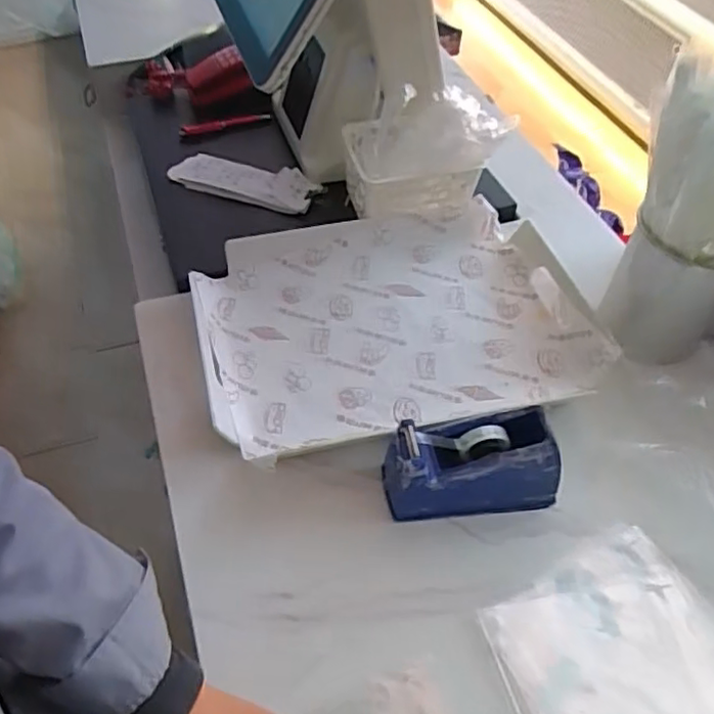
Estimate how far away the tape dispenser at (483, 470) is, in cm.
52.4
